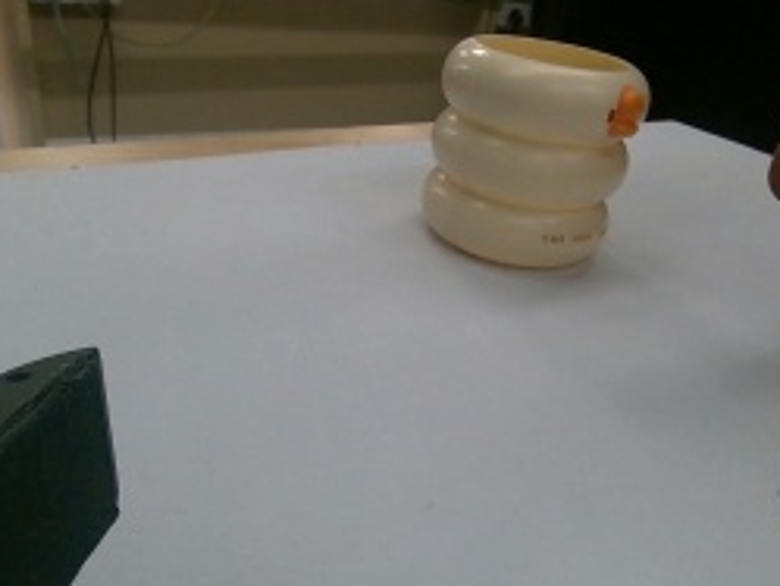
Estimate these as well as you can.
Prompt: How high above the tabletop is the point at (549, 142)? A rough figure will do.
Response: approx. 68 millimetres

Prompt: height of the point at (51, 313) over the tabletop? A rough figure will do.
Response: approx. 0 millimetres

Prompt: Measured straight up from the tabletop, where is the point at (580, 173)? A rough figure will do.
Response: approx. 56 millimetres

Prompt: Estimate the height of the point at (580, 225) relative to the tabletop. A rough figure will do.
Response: approx. 29 millimetres

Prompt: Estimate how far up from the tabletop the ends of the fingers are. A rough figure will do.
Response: approx. 90 millimetres

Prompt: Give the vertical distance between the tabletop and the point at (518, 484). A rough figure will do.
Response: approx. 0 millimetres

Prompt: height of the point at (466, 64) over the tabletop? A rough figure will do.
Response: approx. 92 millimetres

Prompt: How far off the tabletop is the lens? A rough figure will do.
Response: approx. 153 millimetres

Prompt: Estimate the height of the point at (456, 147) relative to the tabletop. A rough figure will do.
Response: approx. 55 millimetres

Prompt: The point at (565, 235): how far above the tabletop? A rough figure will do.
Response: approx. 24 millimetres

